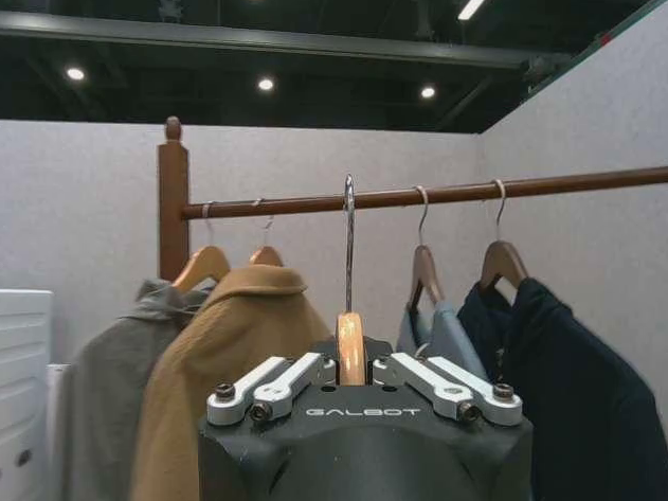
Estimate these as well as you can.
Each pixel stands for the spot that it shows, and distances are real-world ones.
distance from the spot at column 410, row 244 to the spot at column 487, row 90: 10.6 feet
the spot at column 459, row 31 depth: 12.6 feet
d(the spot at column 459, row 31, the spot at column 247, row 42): 7.4 feet
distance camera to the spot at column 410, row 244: 7.2 feet
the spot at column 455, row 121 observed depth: 16.3 feet
